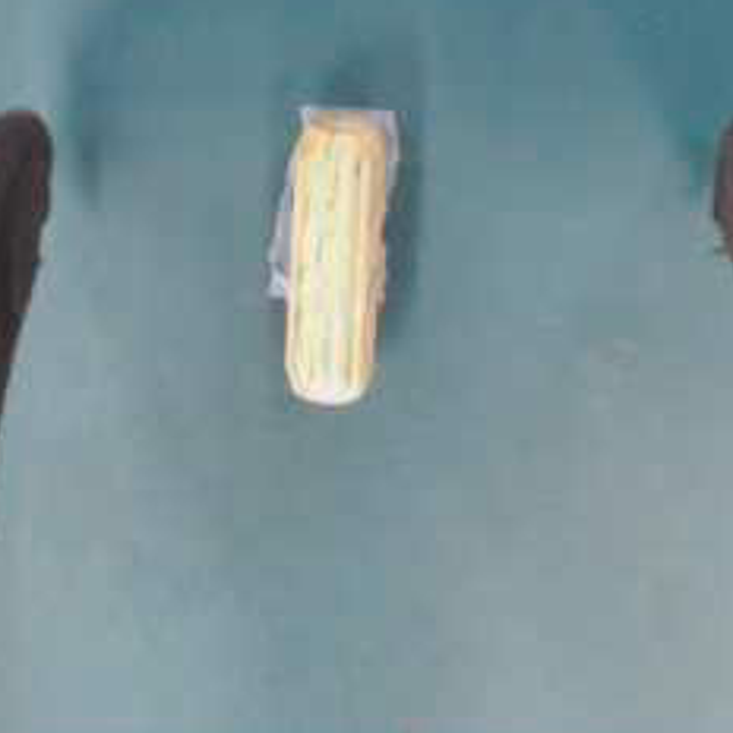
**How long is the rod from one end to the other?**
approximately 0.9 inches

